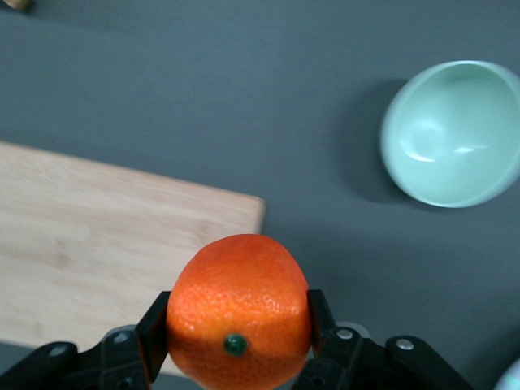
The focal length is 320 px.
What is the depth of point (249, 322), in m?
0.122
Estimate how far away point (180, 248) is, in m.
0.358
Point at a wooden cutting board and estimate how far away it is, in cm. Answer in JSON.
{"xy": [98, 236], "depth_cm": 35.7}
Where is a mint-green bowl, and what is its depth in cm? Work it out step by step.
Pixel: (450, 132)
Endpoints: (450, 62), (450, 206)
Span in pixels = 206 - 62 = 144 px
Physical span: about 13.6 cm
Depth = focal length * physical span / span in pixels = 320 * 13.6 / 144 = 30.2 cm
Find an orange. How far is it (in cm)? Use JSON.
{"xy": [239, 316], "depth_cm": 12.2}
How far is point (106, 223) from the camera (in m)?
0.354
